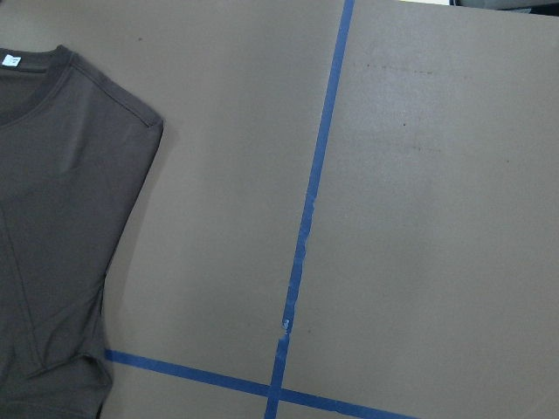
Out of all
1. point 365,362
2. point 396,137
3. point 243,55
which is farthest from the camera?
point 243,55

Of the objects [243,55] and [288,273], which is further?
[243,55]

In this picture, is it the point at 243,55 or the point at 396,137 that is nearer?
the point at 396,137

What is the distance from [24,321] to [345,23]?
0.435m

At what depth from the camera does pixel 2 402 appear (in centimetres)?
37.3

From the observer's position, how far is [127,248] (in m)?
0.393

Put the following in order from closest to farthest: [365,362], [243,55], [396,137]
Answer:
[365,362] < [396,137] < [243,55]

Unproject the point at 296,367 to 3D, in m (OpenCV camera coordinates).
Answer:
(0.014, 0.141, 0.357)

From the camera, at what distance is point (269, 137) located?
0.402 m

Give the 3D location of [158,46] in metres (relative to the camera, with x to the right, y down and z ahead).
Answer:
(-0.131, -0.174, 0.435)

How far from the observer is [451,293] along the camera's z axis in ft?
1.173

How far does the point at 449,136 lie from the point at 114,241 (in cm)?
33.9

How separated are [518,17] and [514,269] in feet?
0.828

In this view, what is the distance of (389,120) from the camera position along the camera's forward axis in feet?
1.295

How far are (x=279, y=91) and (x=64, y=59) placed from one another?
23.9 cm

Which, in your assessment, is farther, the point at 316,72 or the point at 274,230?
the point at 316,72

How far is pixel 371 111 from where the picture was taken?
0.398 m

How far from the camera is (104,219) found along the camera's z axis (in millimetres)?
400

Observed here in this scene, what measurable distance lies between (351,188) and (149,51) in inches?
10.27

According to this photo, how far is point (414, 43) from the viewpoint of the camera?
0.408 m

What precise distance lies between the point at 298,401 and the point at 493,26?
40.6 centimetres

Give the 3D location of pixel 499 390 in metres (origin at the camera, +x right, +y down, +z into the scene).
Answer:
(0.184, 0.154, 0.339)

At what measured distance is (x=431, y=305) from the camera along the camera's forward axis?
35.7 cm
